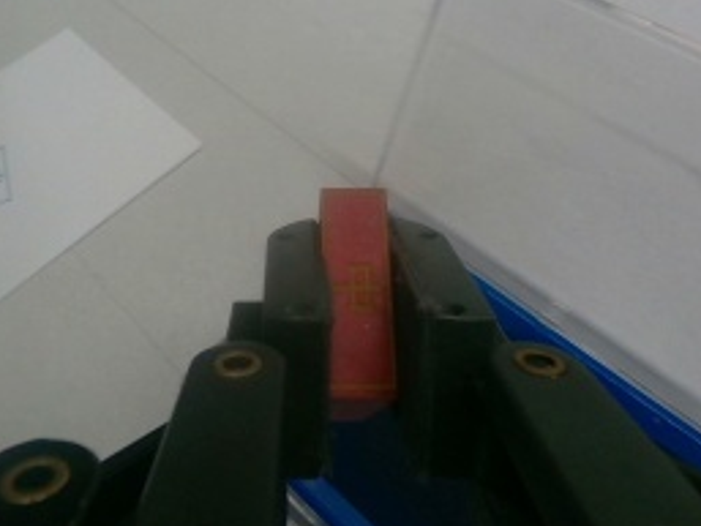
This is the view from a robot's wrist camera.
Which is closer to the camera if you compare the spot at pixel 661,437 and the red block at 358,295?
The nearer one is the red block at 358,295.
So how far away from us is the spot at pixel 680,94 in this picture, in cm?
It's roughly 23.7 cm from the lens.
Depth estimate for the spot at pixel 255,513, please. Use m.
Roughly 0.051 m from the viewpoint.
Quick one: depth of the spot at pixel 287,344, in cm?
Estimated at 7.9 cm.
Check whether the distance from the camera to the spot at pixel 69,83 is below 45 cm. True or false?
True.
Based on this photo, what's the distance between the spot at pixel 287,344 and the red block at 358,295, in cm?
The distance is about 2.0 cm.
